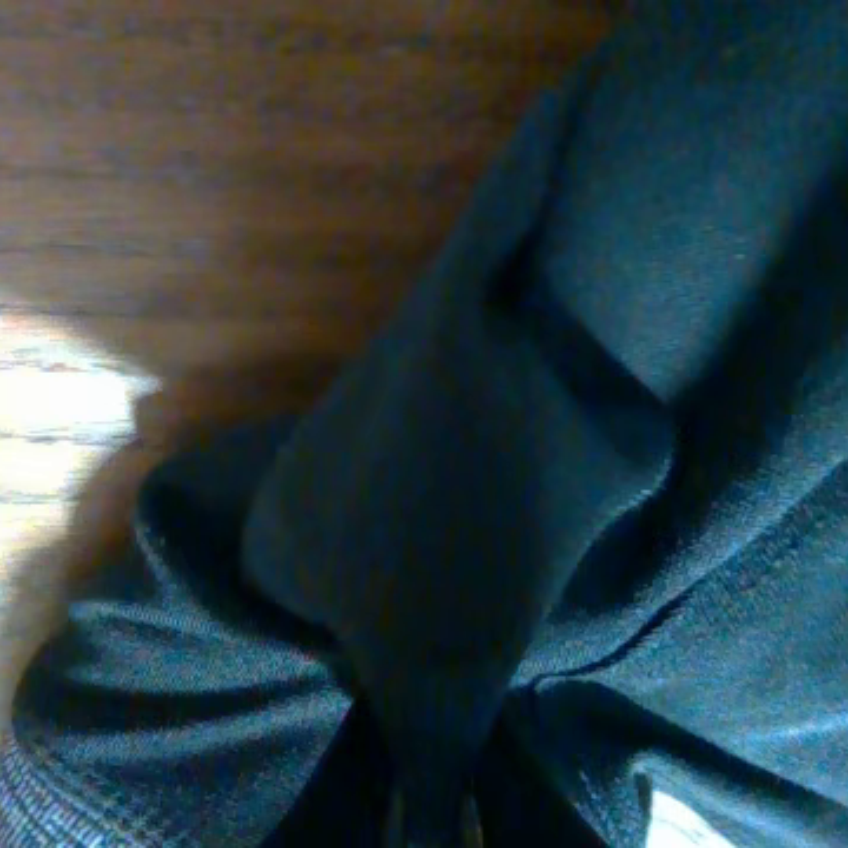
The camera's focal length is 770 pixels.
Operator: Tell me if the tool tip is pointed at the black garment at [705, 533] with no more than 0.92 inches of miss.
Robot: No
Operator: What's the depth of the black garment in this frame?
Robot: Roughly 3.6 inches from the viewpoint.
